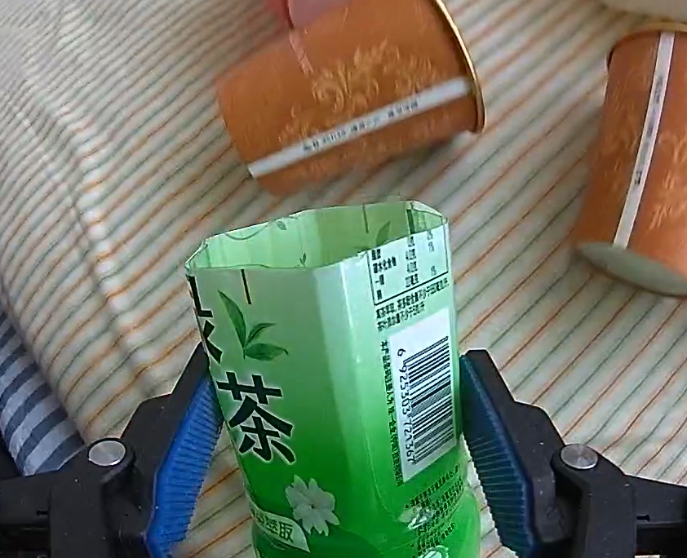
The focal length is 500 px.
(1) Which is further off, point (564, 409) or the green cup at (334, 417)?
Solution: Point (564, 409).
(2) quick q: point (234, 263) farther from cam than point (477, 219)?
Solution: No.
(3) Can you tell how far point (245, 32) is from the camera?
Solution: 23.2cm.
